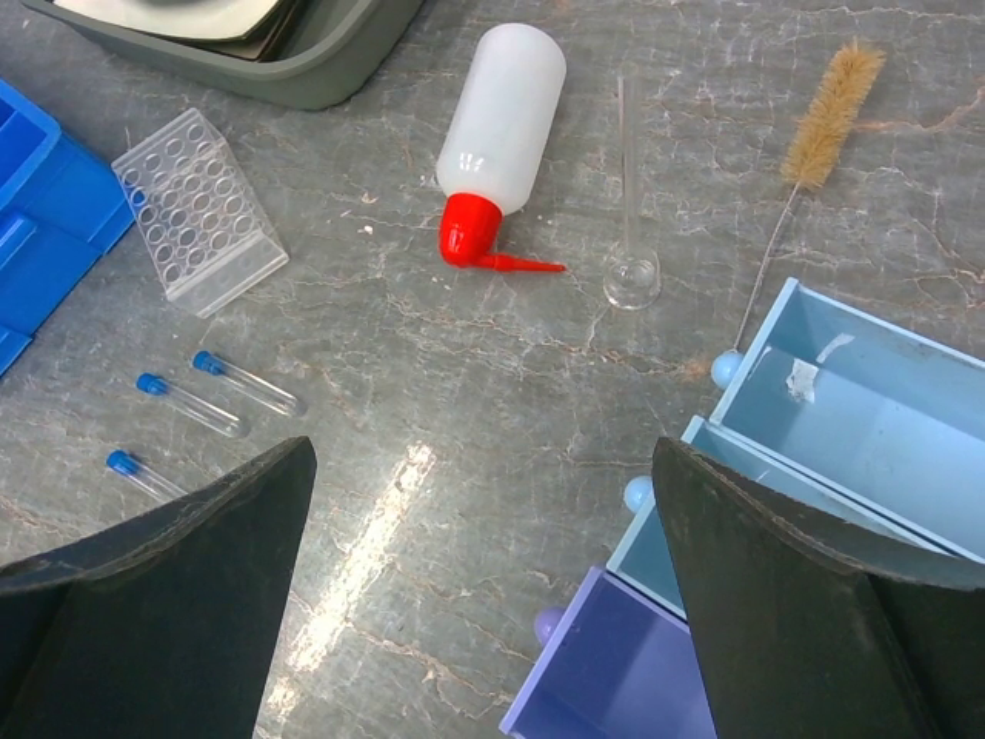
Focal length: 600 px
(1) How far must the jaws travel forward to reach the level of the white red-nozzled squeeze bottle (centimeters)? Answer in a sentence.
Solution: Moving straight along its axis, the tool tip reaches the level of the white red-nozzled squeeze bottle after 23.8 cm.
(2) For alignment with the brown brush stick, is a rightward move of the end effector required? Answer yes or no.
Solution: Yes
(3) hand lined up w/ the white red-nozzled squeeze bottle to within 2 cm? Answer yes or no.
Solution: No
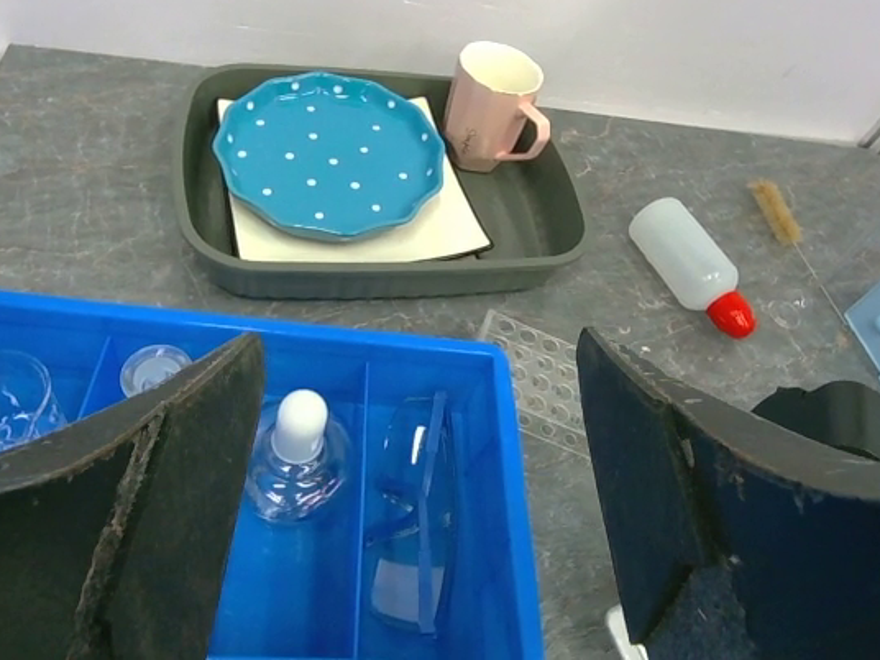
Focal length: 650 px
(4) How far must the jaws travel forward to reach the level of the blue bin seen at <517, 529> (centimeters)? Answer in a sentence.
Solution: Moving straight along its axis, the tool tip reaches the level of the blue bin after 3.5 cm.
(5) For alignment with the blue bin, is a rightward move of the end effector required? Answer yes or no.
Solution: Yes
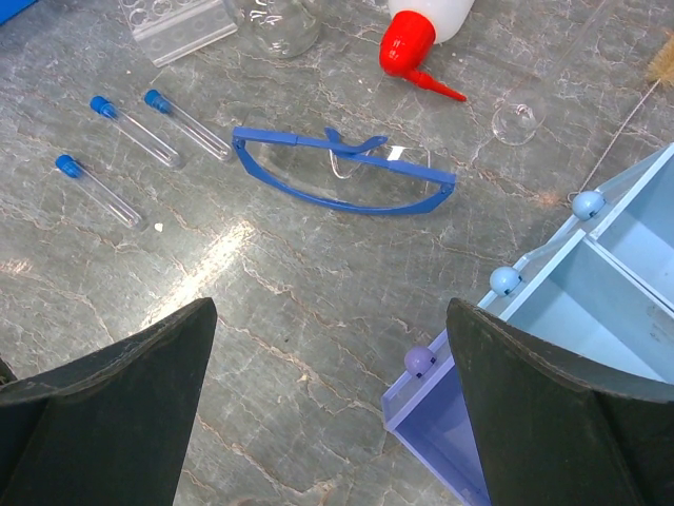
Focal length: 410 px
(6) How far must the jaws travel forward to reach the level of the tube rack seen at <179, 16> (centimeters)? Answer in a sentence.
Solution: Moving straight along its axis, the tool tip reaches the level of the tube rack seen at <179, 16> after 25.3 cm.
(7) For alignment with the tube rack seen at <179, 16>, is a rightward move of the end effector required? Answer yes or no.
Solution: No
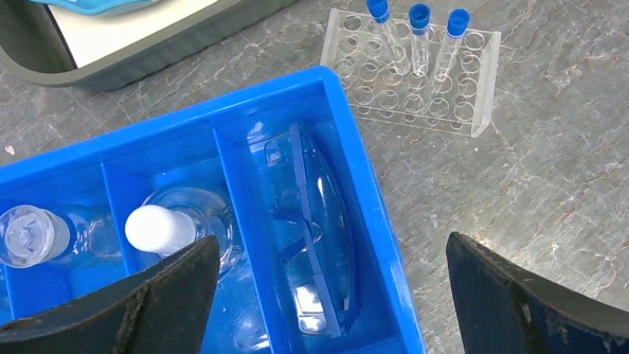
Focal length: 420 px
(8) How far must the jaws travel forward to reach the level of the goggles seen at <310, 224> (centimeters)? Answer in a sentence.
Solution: Moving straight along its axis, the tool tip reaches the level of the goggles seen at <310, 224> after 9.7 cm.
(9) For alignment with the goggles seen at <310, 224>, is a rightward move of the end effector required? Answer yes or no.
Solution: No
